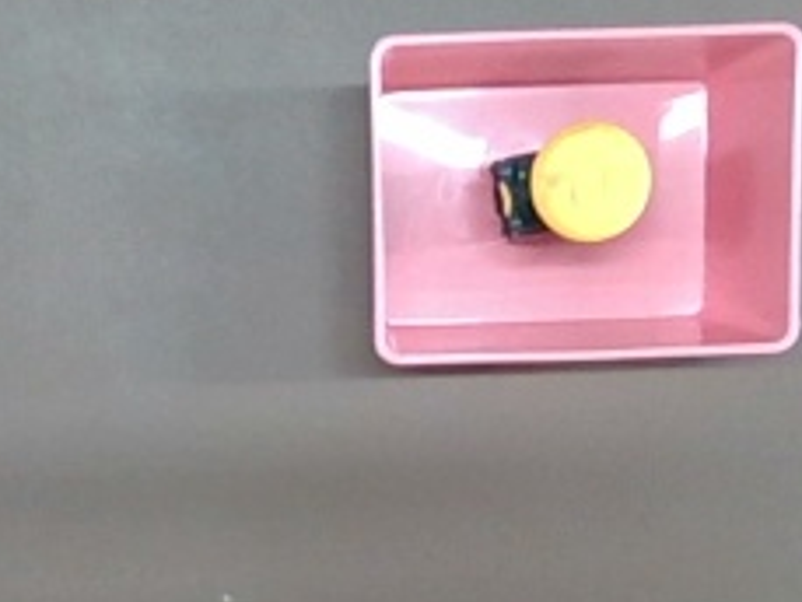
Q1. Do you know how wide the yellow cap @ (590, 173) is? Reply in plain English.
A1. It measures about 40 millimetres.

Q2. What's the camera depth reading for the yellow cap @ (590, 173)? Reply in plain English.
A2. Roughly 441 millimetres.

